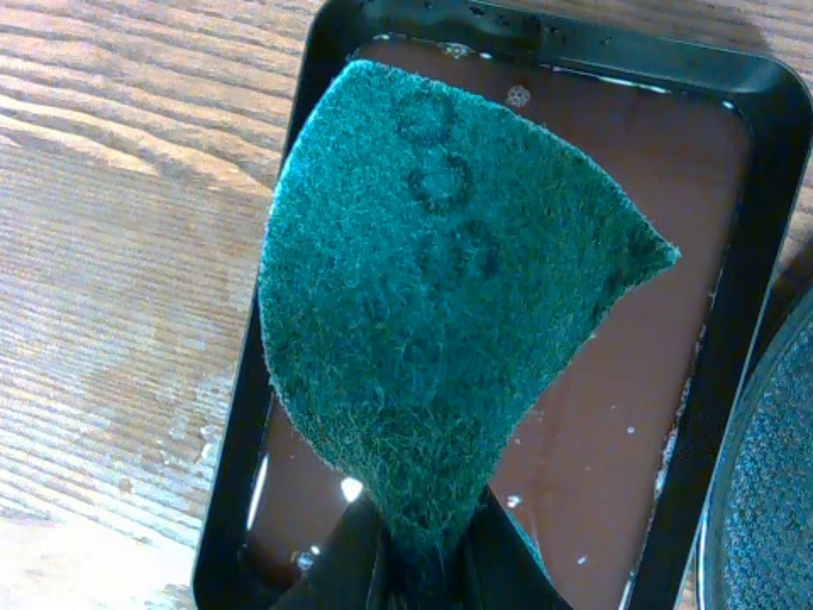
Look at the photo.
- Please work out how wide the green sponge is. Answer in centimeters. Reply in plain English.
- Just about 4.7 cm.
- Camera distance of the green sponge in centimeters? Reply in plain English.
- The depth is 7.5 cm.
